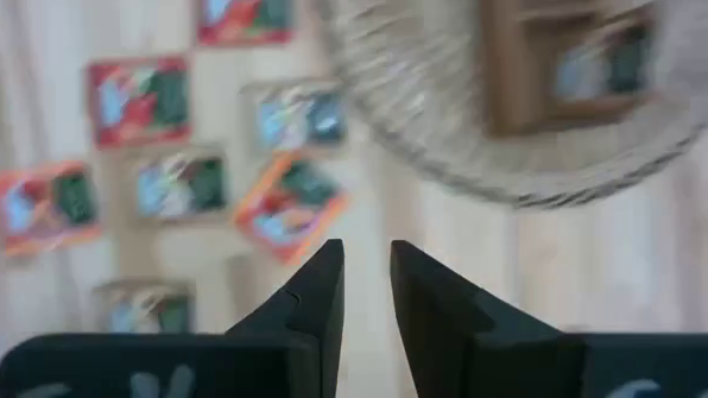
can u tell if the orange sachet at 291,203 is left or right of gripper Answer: left
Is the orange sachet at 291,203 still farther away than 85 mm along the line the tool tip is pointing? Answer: Yes.
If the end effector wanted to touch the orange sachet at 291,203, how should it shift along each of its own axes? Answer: Left: 42 mm, down: 69 mm, forward: 196 mm.
